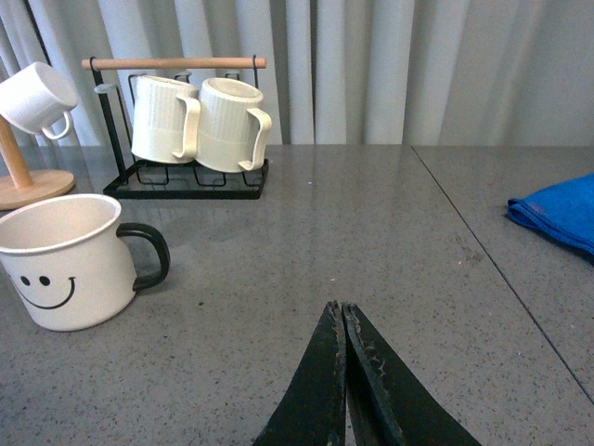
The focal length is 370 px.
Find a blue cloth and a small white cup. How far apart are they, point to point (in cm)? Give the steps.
Blue cloth: at (560, 209), depth ≈ 42.9 cm
Small white cup: at (168, 106), depth ≈ 44.8 cm
Offset across the image ≈ 48.2 cm
Depth offset = 44.8 − 42.9 = 1.9 cm
Distance = √(offset across the image² + depth offset²) = √(48.2² + 1.9²) = 48.2 cm
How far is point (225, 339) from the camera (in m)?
0.298
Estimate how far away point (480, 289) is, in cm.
34.8
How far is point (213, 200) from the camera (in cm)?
51.9
